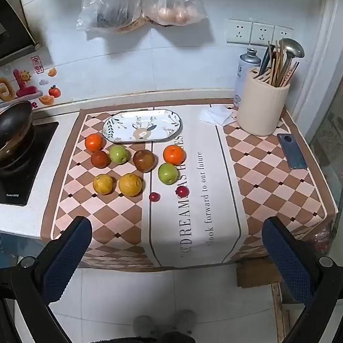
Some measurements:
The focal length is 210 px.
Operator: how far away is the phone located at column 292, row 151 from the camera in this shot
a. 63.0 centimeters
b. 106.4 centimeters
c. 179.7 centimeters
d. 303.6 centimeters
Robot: a.
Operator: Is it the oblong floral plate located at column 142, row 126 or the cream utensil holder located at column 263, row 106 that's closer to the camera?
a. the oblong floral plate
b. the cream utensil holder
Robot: b.
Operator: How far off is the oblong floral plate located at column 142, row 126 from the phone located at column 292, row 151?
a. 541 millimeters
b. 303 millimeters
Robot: a.
